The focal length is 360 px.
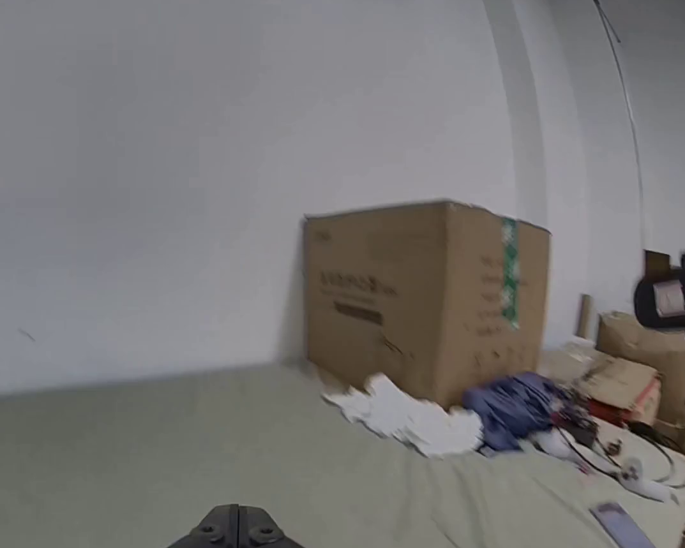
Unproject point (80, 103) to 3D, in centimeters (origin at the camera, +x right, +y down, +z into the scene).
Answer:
(-71.4, -56.4, 81.8)

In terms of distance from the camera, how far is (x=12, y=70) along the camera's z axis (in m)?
0.677

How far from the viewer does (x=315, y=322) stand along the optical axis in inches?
47.91

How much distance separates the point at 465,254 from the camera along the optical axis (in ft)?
2.611

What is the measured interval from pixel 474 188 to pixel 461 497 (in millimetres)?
1584

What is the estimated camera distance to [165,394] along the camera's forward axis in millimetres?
824

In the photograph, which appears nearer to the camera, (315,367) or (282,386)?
(282,386)

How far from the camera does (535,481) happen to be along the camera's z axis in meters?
0.549

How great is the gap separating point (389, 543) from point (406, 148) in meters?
1.446

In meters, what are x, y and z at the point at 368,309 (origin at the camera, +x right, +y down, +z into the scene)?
(0.072, 0.094, 0.989)

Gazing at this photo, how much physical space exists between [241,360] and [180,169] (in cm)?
65.6

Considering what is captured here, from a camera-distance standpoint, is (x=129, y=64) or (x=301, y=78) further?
(x=301, y=78)

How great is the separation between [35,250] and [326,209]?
3.168 feet

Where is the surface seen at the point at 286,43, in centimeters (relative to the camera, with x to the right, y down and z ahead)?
(-14.2, -86.6, 119.5)

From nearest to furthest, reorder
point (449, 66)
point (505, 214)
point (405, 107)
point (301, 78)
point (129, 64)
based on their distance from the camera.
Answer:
point (129, 64)
point (301, 78)
point (405, 107)
point (449, 66)
point (505, 214)

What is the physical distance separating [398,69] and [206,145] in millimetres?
959

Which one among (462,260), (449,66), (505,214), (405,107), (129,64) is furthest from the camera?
(505,214)

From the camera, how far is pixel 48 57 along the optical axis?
0.742 m

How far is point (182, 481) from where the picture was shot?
1.548 ft

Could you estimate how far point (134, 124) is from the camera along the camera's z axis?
36.21 inches

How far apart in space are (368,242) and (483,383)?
0.472 metres

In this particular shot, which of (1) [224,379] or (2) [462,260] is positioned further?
(1) [224,379]

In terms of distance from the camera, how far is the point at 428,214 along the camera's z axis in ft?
2.655
